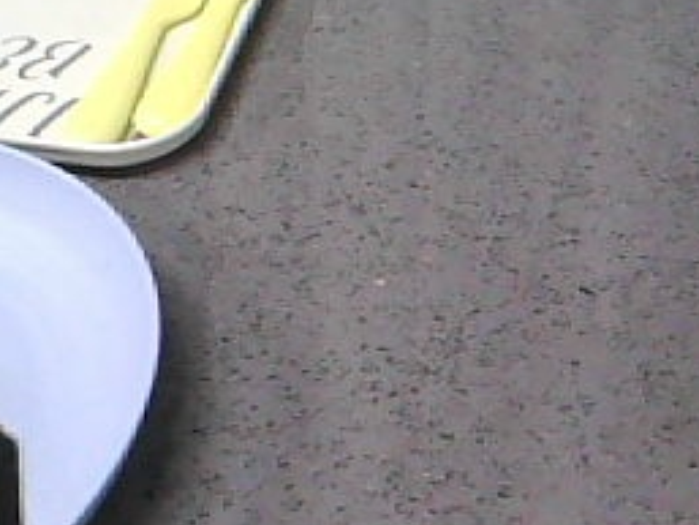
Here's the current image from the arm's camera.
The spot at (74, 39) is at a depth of 54.8 cm.
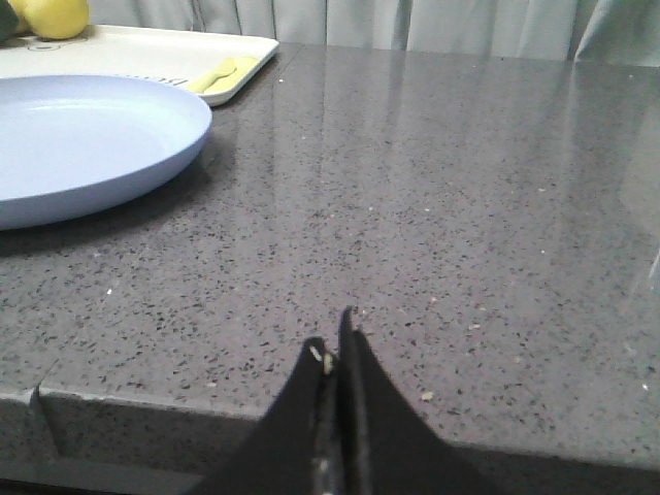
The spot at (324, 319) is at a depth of 22.1 cm.
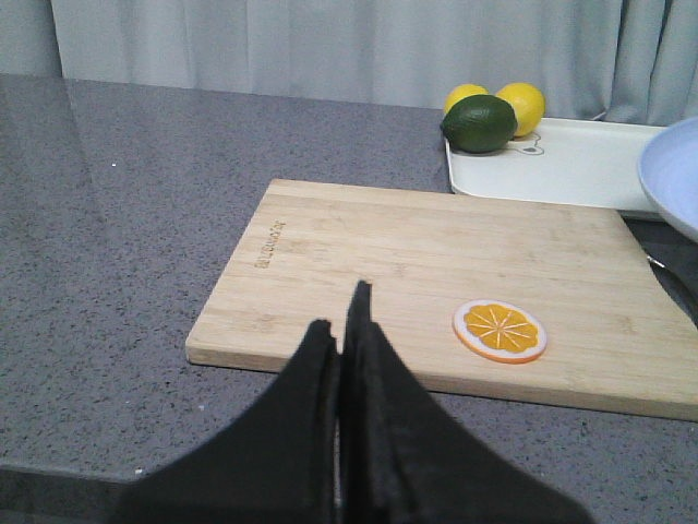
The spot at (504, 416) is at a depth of 31.1 cm.
